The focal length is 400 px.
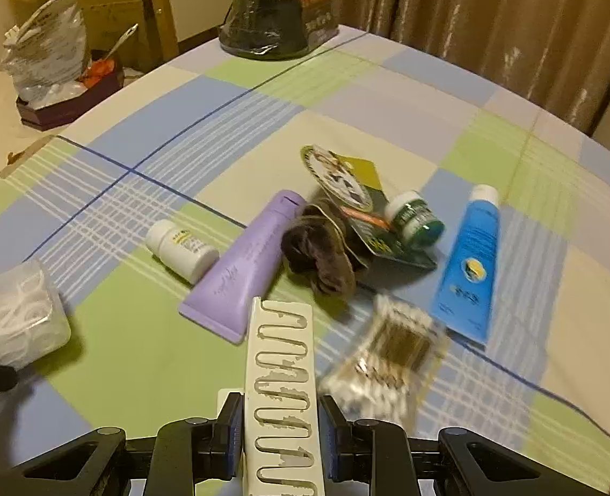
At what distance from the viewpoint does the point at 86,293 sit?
0.775 ft

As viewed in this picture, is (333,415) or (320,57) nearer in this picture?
(333,415)

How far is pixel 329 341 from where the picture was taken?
23.2 cm

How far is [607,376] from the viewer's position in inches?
9.03

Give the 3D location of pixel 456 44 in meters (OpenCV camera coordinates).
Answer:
(0.536, -0.737, 1.232)

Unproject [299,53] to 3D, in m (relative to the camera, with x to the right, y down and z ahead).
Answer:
(-0.003, -0.250, 0.473)

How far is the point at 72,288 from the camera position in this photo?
23.8 cm

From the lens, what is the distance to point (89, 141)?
344 millimetres

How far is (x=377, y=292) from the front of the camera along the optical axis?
0.257m

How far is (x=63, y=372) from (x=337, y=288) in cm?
16.9

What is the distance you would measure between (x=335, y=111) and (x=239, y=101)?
9.9cm

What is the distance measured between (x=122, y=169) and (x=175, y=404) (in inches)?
8.48

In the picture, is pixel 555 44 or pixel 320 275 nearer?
pixel 320 275

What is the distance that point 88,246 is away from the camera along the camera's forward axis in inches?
10.30

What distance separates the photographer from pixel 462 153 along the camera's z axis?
14.82 inches

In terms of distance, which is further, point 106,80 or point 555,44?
point 555,44

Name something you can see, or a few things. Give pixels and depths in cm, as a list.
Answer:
- dark dome (277, 18): 43.5 cm
- brown scrunchie (320, 254): 21.8 cm
- purple tube (251, 265): 24.2 cm
- white pill bottle (181, 251): 23.6 cm
- green jar (414, 219): 25.4 cm
- white slotted plastic rack (283, 367): 13.1 cm

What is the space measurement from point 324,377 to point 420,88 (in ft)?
1.278
